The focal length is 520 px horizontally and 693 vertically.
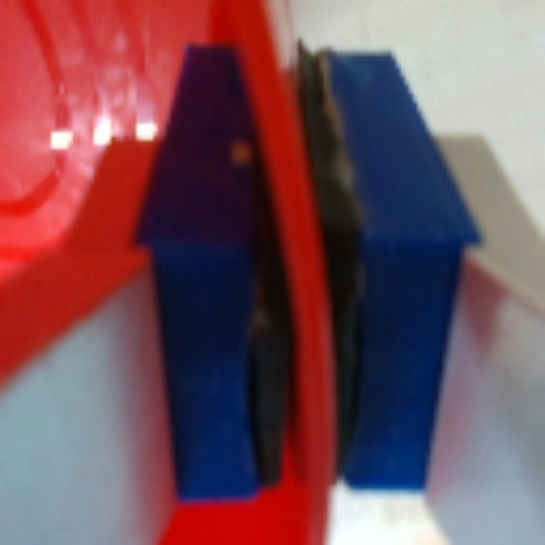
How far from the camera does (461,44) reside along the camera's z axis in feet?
0.61

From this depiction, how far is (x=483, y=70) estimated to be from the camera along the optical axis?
0.19 metres

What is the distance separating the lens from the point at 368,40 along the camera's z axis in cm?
19.1

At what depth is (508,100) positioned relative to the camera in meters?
0.19

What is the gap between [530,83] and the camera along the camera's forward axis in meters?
0.19

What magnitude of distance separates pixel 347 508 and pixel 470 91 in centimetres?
12.4

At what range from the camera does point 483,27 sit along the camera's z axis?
18.5cm

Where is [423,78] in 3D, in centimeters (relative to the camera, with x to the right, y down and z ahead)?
(5.4, -5.2, 19.1)

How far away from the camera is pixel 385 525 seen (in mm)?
201

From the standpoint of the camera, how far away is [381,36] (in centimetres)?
19.1

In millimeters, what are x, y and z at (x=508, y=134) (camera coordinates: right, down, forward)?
(86, -37, 193)

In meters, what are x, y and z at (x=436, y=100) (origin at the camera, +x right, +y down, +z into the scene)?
(0.059, -0.047, 0.192)

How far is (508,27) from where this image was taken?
184mm
